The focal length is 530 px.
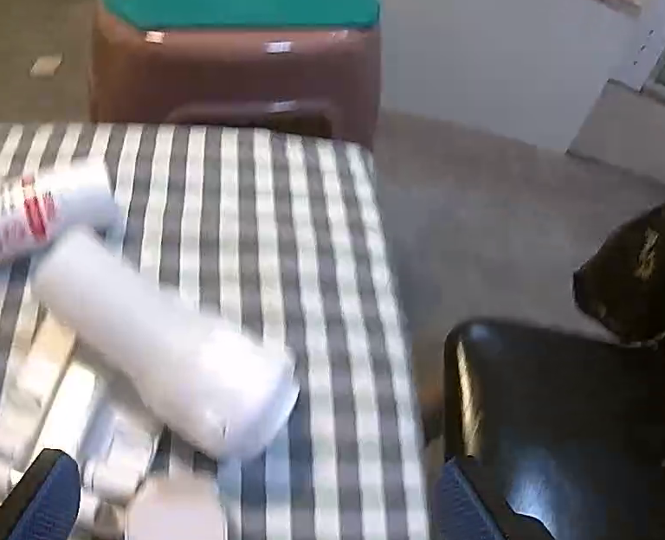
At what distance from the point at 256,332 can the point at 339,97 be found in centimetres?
39.7

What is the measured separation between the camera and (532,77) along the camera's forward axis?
3.797 feet

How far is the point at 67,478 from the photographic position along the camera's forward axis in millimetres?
92

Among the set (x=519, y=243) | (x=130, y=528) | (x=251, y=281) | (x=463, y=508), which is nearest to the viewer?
(x=463, y=508)

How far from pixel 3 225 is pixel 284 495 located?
0.566 feet

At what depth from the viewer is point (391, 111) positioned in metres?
1.281

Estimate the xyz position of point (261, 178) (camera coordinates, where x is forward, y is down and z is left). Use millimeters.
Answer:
(294, -51, 39)

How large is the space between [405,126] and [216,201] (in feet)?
3.415

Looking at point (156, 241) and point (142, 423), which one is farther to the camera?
point (156, 241)

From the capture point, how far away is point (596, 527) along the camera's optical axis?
0.275 metres

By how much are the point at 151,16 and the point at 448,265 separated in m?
0.711

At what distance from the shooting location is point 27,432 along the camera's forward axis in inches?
6.77

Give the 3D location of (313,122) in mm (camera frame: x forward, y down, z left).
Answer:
(571, -162, 18)

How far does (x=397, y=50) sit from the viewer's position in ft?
3.722

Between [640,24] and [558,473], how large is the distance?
118.9 centimetres

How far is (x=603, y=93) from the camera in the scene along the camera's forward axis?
1185 mm

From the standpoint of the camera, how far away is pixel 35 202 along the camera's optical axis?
0.711ft

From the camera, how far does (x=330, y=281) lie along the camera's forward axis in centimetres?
26.1

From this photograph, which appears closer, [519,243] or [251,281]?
[251,281]

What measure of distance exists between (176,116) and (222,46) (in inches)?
3.46

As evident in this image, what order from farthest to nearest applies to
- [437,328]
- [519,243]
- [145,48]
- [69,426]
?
[519,243] → [437,328] → [145,48] → [69,426]

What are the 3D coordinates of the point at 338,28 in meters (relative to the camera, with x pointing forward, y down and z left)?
(0.527, -0.256, -0.013)

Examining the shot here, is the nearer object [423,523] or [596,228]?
[423,523]
